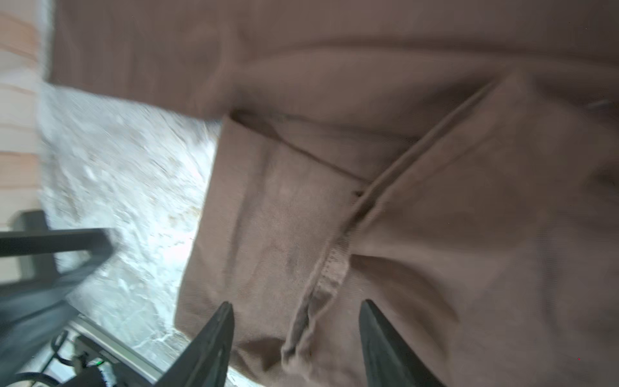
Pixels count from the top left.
Which one's nearer, the spot at (464, 47) or the spot at (257, 31)? spot at (464, 47)
in the picture how much farther away the spot at (263, 287) is than the spot at (509, 294)
Give it in centimeters. Leave out the unit. 7.5
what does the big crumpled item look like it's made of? It looks like soft woven or knitted fabric.
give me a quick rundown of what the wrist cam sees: A rumpled brown cloth fills most of the view, lying on a pale mottled surface. Two dark gripper fingertips poke in at the bottom edge. On the left there's a blurry dark object, with some cables and a metallic-looking bar at the lower left.
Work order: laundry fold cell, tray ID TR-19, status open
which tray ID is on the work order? The tray ID is TR-19.
What distance separates the spot at (525, 321) from the camera? Give it in centimeters. Leave out the unit. 14.2
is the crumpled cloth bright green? No, it's brown.
Which is the more faraway one, the rumpled ridge near (327, 278) or the spot at (333, 144)? spot at (333, 144)
